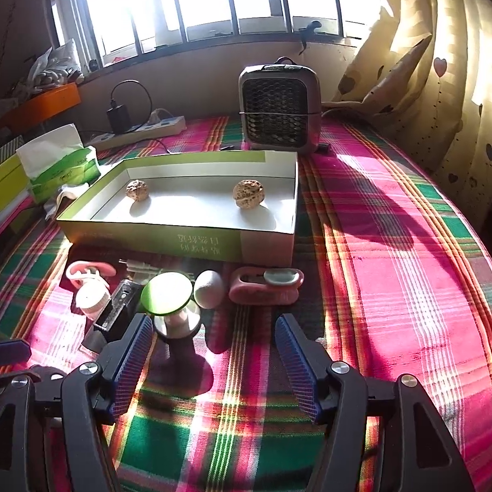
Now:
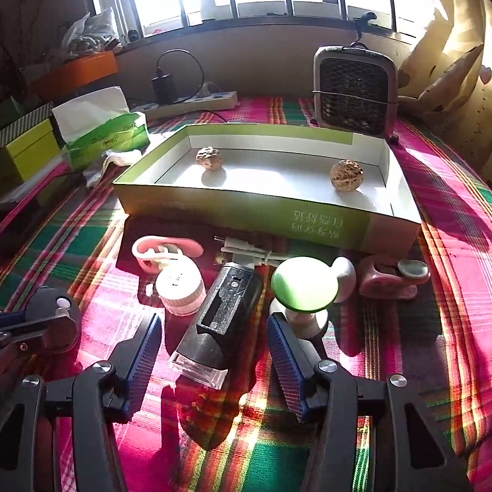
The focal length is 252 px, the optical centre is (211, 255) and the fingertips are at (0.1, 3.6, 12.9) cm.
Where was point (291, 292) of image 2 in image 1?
[150, 300]
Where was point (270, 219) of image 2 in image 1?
[165, 243]
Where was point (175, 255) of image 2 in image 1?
[93, 275]
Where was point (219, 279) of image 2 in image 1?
[115, 292]
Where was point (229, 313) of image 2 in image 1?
[115, 316]
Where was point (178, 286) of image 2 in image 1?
[88, 298]
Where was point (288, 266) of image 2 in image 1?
[156, 280]
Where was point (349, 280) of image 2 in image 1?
[212, 290]
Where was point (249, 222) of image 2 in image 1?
[151, 245]
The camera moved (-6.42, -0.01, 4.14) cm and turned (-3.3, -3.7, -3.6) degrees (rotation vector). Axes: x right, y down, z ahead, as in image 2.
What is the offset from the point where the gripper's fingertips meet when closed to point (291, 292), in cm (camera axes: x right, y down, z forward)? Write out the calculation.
Match in image 1: (150, 300)
Lens distortion: small
Corrected for the turn = (150, 300) rotated by (3.3, 3.7, 3.6) degrees = (165, 281)
Parallax in x = 165 - 291 = -126 px
Pixels from centre = 165 - 211 = -46 px
Depth = (focal length × move right - pixels from centre × move ahead) / parallax = (252 × (-6.42) - (-46) × 4.14) / (-126) = (-1617.84 - (-190.44)) / (-126) = -1427.4 / (-126) = 11.3 cm
Right of the camera = (x - centre x) × depth / focal length = (291 - 211) × 11.3 / 252 = 3.6 cm
Down from the camera = (y - centre y) × depth / focal length = (292 - 255) × 11.3 / 252 = 1.7 cm
From the fingertips = (right, down, depth) - fingertips = (3.6, 1.7, 11.3) - (0.1, 3.6, 12.9) = (3.5, -1.9, -1.6) cm
Between the fingers? no
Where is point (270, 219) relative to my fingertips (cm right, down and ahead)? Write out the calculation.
Match in image 1: (165, 243)
Lens distortion: small
Corrected for the turn = (165, 243) rotated by (3.3, 3.7, 3.6) degrees = (183, 226)
Parallax in x = 183 - 270 = -87 px
Pixels from centre = 183 - 211 = -28 px
Depth = (focal length × move right - pixels from centre × move ahead) / parallax = (252 × (-6.42) - (-28) × 4.14) / (-87) = (-1617.84 - (-115.92)) / (-87) = -1501.92 / (-87) = 17.3 cm
Right of the camera ≈ 4.2 cm
Down from the camera ≈ -2.5 cm
From the fingertips = (right, down, depth) - fingertips = (4.2, -2.5, 17.3) - (0.1, 3.6, 12.9) = (4.1, -6.1, 4.4) cm
Between the fingers? no
